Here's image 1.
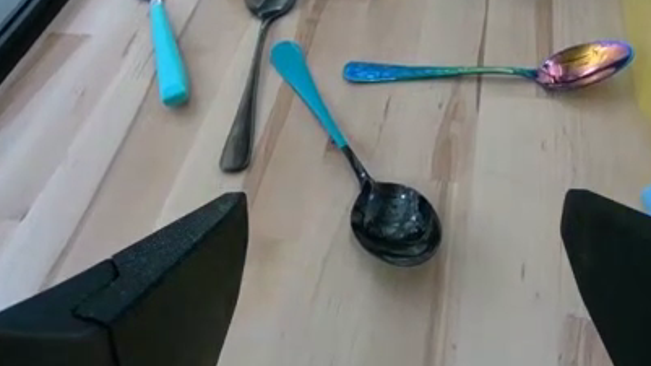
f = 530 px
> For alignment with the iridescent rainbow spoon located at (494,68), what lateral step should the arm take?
3.0 inches to the right
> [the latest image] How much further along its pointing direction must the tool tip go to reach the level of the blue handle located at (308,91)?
9.2 inches
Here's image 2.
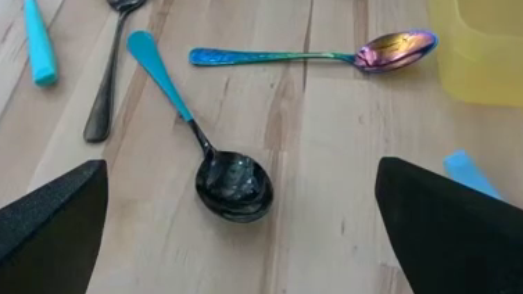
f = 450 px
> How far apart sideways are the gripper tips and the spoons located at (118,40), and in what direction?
3.2 inches to the left
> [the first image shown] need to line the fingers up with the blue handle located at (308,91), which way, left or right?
left
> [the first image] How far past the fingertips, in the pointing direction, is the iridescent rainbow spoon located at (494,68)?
9.0 inches
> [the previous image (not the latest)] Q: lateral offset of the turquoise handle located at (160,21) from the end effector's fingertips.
6.4 inches to the left
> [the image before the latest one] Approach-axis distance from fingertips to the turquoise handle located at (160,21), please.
11.9 inches
